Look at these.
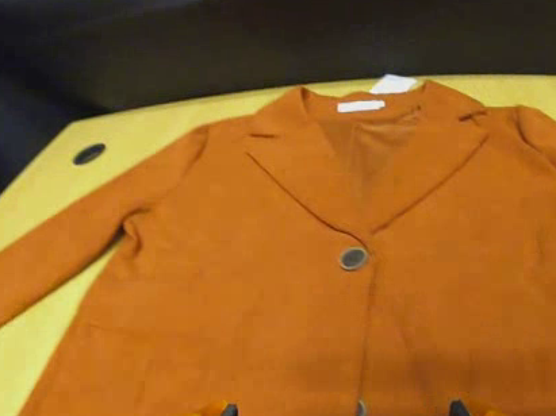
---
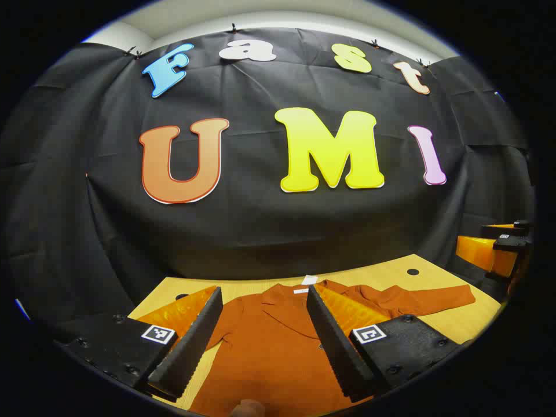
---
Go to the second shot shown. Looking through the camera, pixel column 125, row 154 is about 46.9 centimetres away.
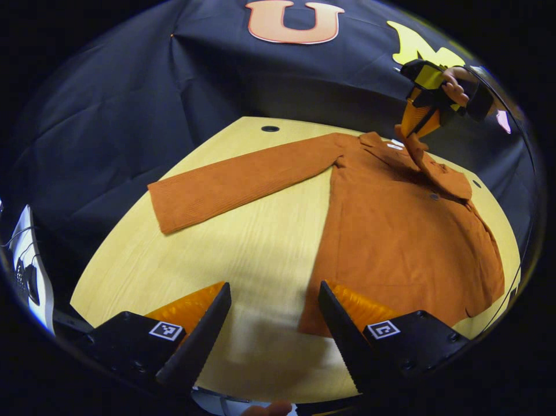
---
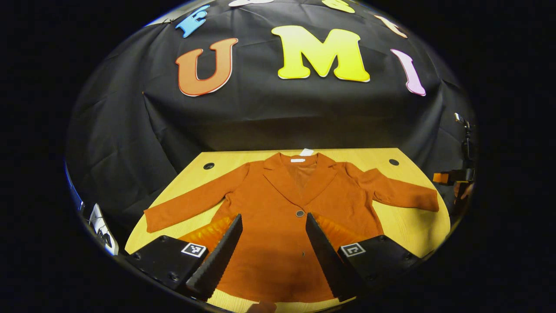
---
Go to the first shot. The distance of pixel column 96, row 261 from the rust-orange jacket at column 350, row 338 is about 26.2 centimetres.
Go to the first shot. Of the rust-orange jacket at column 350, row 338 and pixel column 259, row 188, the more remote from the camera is pixel column 259, row 188.
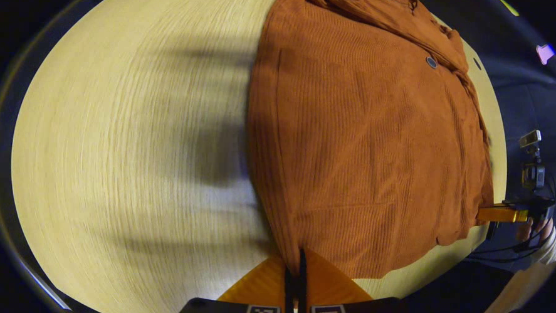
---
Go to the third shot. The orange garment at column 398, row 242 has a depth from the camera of 20.4 centimetres.
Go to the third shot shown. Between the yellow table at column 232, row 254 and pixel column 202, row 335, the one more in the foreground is pixel column 202, row 335.
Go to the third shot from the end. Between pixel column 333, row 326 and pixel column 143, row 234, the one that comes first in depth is pixel column 333, row 326.
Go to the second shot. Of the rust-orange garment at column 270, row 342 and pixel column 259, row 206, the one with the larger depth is pixel column 259, row 206.
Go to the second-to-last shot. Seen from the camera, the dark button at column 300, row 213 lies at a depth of 31.3 centimetres.
